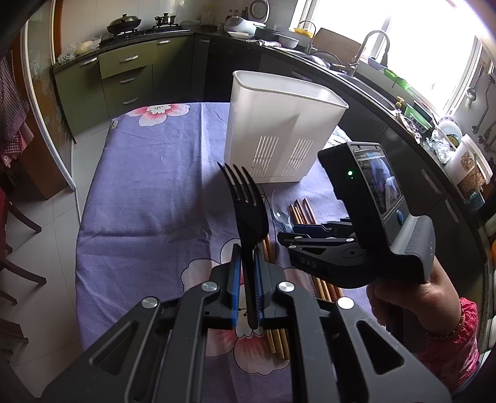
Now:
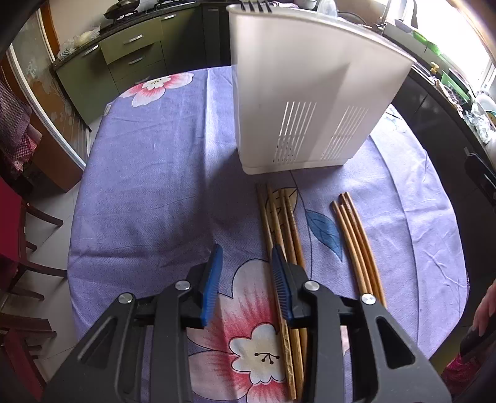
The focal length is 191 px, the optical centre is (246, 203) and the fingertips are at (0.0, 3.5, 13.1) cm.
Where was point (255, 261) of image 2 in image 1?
[236, 240]
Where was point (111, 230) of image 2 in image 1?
[124, 216]
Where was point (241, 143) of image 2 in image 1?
[229, 163]
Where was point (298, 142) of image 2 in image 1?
[266, 163]
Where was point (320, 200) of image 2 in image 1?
[281, 203]
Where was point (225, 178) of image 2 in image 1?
[215, 185]
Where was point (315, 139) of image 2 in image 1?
[277, 161]
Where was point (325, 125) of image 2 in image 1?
[284, 152]
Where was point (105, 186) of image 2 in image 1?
[119, 184]
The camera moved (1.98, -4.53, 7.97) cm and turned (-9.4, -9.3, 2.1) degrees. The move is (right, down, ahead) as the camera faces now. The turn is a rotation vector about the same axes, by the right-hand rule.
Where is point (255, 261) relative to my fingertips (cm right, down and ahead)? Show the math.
Same point in image 1: (236, 240)
Lens distortion: small
With the camera's turn undone = (236, 240) rotated by (9.4, 9.3, -2.1) degrees = (268, 208)
Shift in y = 208 − 261 = -53 px
Pixels from centre = 208 − 203 = 5 px
Depth = (focal length × move down − pixels from centre × move ahead) / shift = (191 × (-4.53) − 5 × 7.97) / (-53) = (-865.23 − 39.85) / (-53) = -905.08 / (-53) = 17.1 cm
Right of the camera ≈ 0.8 cm
Down from the camera ≈ 5.4 cm
From the fingertips = (right, down, depth) − fingertips = (0.8, 5.4, 17.1) − (0.0, 3.5, 13.1) = (0.8, 1.9, 4.0) cm
Would the fingertips close on that exact spot? no
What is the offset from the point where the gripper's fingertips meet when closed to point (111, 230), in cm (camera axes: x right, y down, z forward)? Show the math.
Same point in image 1: (124, 216)
Lens distortion: too large to triangulate
Depth ≈ 17.0 cm
Right of the camera ≈ -14.8 cm
Down from the camera ≈ 3.0 cm
From the fingertips = (right, down, depth) − fingertips = (-14.8, 3.0, 17.0) − (0.0, 3.5, 13.1) = (-14.8, -0.5, 3.9) cm
Would the fingertips close on that exact spot? no
